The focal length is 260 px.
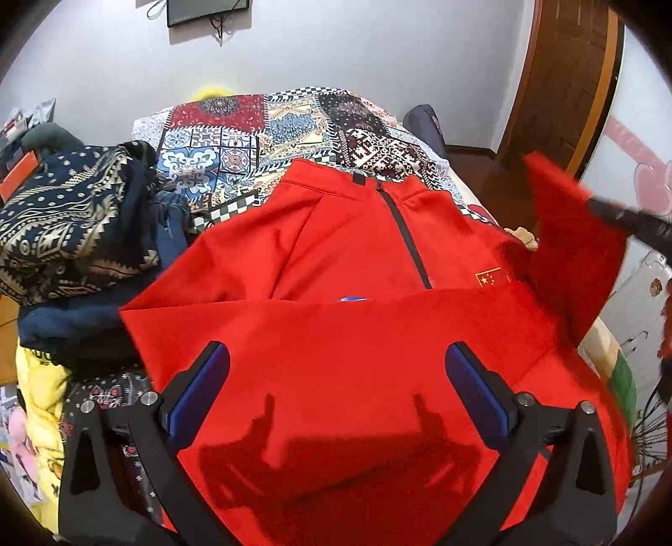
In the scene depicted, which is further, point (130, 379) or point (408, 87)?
point (408, 87)

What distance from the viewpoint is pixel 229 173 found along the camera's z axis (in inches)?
18.56

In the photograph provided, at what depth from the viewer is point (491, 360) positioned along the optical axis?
0.676ft

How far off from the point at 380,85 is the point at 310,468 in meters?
1.686

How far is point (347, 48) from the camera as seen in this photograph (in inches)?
39.88

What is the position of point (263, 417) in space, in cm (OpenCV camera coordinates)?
(-5.3, 10.6, 15.9)

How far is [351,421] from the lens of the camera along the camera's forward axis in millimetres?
163

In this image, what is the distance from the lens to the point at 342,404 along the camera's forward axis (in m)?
0.172

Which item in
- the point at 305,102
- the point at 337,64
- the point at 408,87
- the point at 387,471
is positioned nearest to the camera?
the point at 387,471

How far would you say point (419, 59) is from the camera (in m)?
1.127

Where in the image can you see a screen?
[206, 10]

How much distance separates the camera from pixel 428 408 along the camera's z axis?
0.171m

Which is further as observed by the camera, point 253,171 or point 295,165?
point 253,171

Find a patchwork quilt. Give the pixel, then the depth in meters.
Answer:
(269,139), 0.525 meters

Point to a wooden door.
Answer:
(576,84)

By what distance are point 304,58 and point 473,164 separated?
1.452 metres

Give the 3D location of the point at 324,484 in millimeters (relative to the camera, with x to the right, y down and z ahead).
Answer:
(-8, 145, 130)

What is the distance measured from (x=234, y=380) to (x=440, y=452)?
6.56 inches

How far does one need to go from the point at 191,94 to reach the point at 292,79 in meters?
0.547

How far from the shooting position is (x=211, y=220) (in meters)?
0.355
